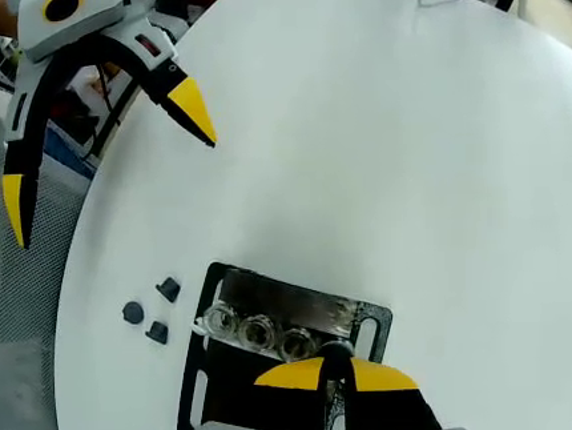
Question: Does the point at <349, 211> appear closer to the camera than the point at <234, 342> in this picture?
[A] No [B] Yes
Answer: A

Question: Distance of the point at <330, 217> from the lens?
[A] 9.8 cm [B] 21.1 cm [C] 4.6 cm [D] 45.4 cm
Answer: B

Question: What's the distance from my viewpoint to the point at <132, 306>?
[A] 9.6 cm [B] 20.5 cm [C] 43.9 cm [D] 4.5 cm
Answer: B

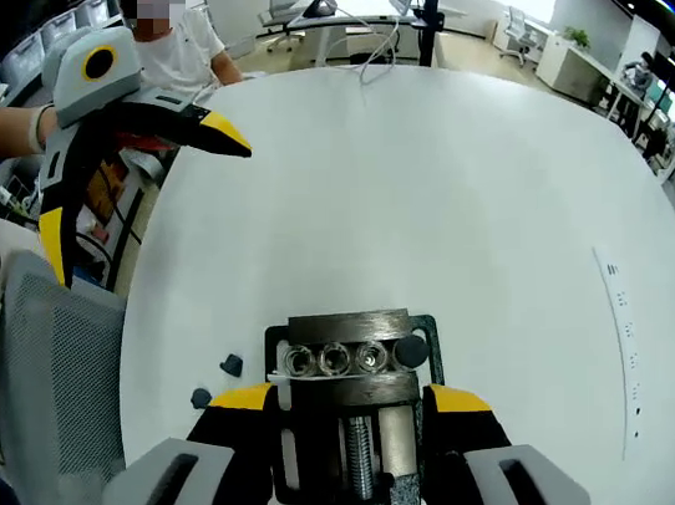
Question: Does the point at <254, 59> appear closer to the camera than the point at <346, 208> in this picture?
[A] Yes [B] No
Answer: B

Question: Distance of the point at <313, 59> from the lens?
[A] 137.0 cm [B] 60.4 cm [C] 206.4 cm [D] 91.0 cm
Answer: C

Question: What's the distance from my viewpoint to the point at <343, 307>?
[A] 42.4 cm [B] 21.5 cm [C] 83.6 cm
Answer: B

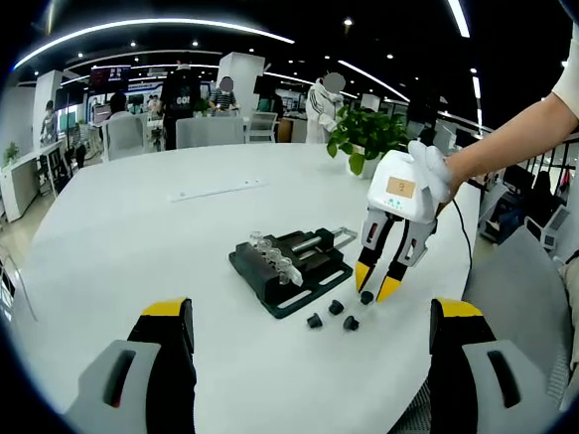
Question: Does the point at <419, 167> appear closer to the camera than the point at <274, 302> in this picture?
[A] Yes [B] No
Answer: A

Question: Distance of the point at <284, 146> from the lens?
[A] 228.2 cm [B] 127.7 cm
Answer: B

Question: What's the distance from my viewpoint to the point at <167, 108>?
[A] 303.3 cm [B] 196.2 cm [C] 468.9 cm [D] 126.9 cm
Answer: B

